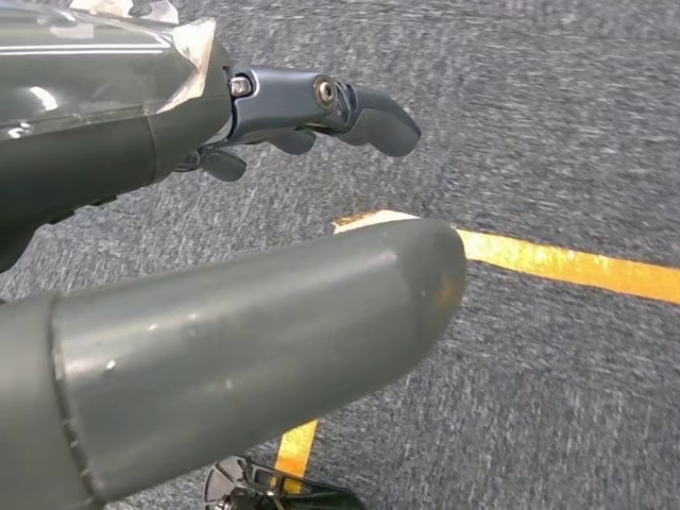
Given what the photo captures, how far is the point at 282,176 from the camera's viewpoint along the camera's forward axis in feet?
1.434

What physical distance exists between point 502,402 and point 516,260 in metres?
0.121

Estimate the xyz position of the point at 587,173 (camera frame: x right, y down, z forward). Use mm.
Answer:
(218, -72, 420)

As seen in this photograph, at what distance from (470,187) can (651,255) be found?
0.159 meters

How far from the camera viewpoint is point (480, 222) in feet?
1.372

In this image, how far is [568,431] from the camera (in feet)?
1.248

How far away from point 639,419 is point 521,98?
29.2 cm

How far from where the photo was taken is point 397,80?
0.450 metres

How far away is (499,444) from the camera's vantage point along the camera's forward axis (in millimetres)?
382

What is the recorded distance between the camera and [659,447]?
37.0cm

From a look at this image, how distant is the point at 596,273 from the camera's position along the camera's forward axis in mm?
404

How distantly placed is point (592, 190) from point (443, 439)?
0.252 m

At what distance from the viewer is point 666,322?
15.37 inches

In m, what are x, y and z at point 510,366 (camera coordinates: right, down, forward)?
(0.142, 0.093, 0.393)

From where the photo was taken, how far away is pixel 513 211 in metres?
0.418

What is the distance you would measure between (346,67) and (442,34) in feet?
0.322

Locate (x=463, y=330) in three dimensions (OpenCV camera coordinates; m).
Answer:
(0.105, 0.065, 0.401)

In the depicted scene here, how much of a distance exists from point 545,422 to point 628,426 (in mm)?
62
